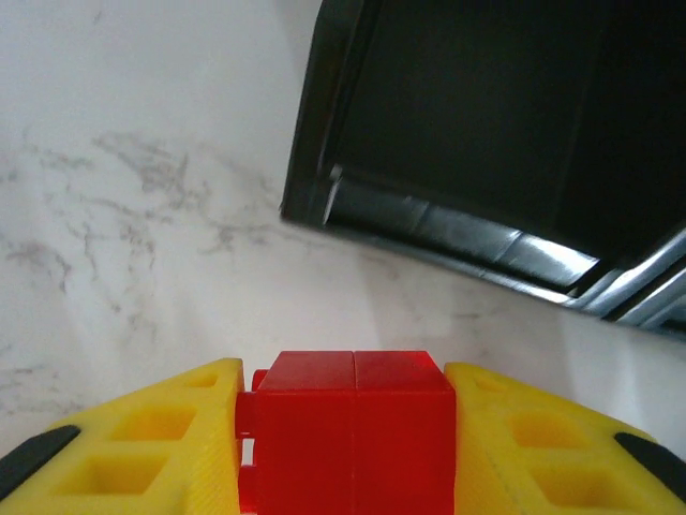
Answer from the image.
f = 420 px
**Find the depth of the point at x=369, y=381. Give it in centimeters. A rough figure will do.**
8 cm

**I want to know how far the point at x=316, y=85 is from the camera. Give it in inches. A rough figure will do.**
4 in

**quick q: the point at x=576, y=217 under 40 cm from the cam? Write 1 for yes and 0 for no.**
1

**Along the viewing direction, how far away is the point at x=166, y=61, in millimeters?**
171 mm

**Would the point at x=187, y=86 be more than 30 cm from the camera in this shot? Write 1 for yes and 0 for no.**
0

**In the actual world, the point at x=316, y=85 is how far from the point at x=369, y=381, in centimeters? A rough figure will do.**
7 cm

